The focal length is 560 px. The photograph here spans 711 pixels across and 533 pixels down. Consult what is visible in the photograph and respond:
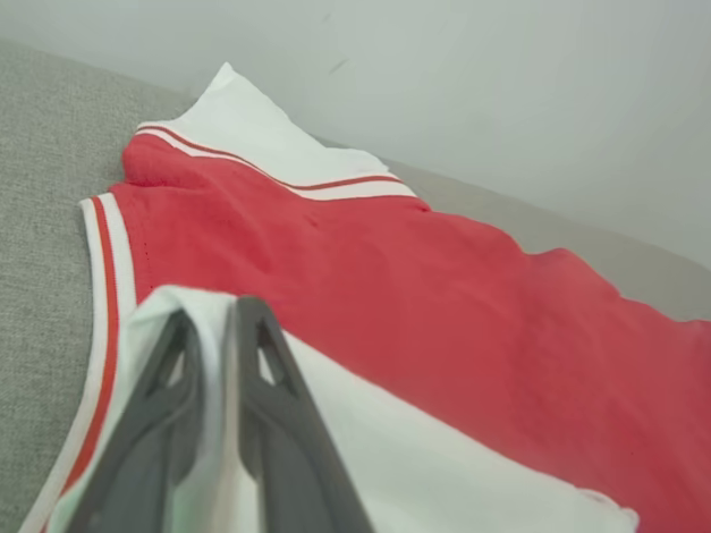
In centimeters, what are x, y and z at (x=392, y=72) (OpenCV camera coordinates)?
(3.1, -17.6, 53.2)

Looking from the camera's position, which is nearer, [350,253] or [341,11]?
[350,253]

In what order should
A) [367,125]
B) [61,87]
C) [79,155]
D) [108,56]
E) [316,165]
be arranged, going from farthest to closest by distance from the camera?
[367,125] → [108,56] → [316,165] → [61,87] → [79,155]

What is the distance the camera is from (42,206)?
0.184 meters

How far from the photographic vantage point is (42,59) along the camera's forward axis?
26.7 cm

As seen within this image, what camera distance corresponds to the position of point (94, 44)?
1.352ft

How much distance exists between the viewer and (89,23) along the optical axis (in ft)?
1.315

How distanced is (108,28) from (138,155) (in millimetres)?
256

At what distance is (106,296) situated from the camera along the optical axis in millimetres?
170

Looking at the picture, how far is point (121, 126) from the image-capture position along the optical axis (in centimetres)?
25.4

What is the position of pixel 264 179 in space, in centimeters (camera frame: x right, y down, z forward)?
(-4.3, -4.2, 26.3)

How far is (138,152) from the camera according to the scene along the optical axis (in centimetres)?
22.1

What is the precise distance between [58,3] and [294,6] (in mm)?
185

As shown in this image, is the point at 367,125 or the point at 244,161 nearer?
the point at 244,161

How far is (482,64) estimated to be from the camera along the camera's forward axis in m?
0.561

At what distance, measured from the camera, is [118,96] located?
0.280m

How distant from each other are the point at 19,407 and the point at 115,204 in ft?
0.310

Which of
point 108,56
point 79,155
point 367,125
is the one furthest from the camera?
point 367,125

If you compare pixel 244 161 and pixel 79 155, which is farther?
pixel 244 161

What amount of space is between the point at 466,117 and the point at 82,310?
500 mm

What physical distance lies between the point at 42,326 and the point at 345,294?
0.422ft

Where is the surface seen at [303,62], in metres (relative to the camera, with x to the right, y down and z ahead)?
(-0.046, -0.177, 0.492)

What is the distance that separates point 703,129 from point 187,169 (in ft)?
2.234
